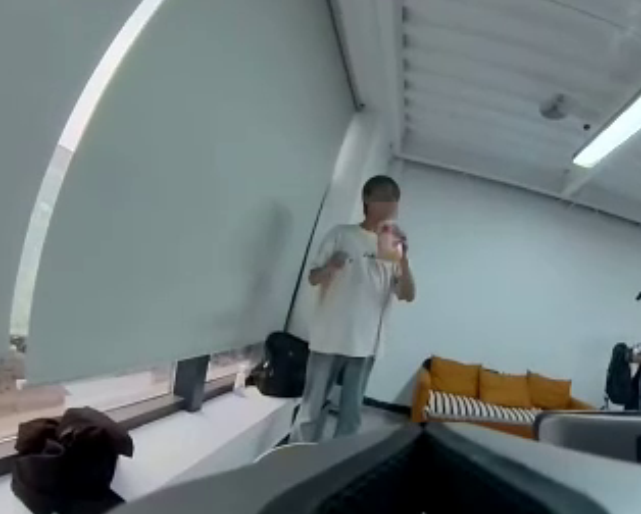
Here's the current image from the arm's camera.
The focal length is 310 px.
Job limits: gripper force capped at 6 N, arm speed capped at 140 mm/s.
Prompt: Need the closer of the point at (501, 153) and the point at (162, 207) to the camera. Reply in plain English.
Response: Pretty sure it's the point at (162, 207).

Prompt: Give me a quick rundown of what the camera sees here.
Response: It's a bright room with pale walls, big window blinds on the left and a white ceiling with a strip light. Someone is standing near the window holding a drink, with bags on the ledge and seating against the back wall. Dark, blurry gear fills the bottom of the frame.

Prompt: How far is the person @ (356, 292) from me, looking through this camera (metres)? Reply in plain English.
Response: It's about 1.45 meters away.

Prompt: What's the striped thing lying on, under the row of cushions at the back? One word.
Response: Sofa

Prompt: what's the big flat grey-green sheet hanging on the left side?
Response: It's a window blind pulled most of the way down.

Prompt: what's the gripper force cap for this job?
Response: 6 N

